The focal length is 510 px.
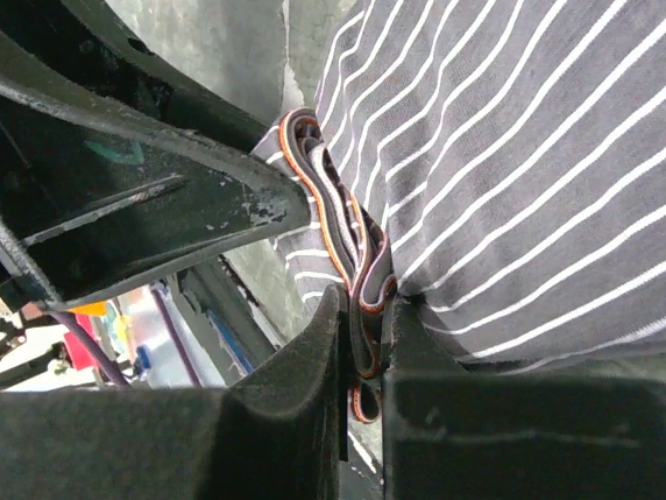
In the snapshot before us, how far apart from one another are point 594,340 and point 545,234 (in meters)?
0.022

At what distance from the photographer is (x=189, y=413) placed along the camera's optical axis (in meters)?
0.035

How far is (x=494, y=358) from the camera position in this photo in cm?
10.9

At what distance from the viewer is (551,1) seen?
8.2 cm

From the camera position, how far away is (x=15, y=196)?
0.155m

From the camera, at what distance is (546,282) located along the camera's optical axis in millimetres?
94

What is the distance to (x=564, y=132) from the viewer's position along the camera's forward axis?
0.284 ft

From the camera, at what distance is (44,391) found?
0.122 feet

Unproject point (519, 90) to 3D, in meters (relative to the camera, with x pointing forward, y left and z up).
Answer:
(0.092, -0.036, 0.031)

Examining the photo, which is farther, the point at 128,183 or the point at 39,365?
the point at 39,365

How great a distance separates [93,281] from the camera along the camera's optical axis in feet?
0.554

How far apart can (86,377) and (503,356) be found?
1.521 meters

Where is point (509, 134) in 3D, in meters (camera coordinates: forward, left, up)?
(0.096, -0.035, 0.023)

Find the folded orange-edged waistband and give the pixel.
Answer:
(362,291)

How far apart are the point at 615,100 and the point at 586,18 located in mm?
15

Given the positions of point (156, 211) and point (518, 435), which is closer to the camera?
point (518, 435)

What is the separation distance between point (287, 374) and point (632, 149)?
0.069m

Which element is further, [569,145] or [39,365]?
[39,365]
